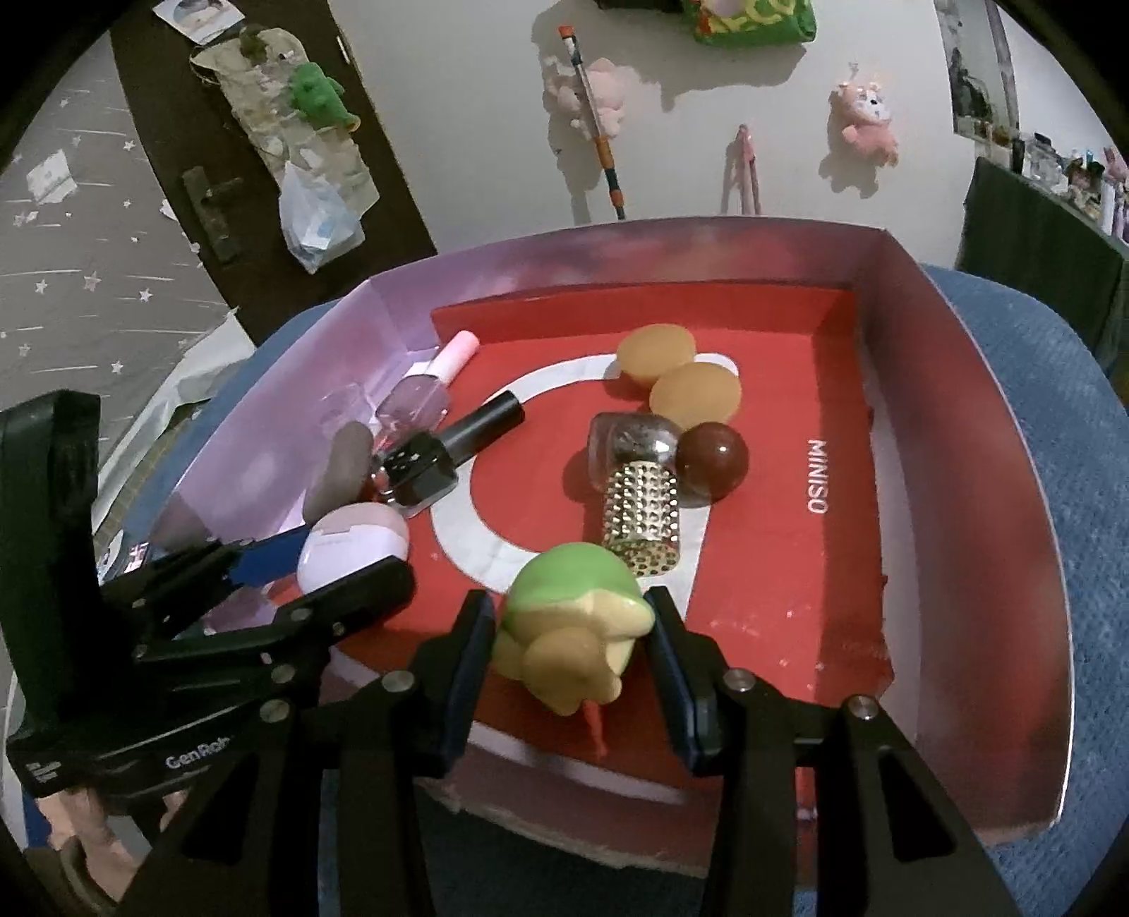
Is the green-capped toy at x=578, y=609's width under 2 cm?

no

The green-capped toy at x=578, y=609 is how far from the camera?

9.9 cm

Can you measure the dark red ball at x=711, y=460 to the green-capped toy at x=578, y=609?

7.1 cm

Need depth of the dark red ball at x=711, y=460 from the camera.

13.8 cm

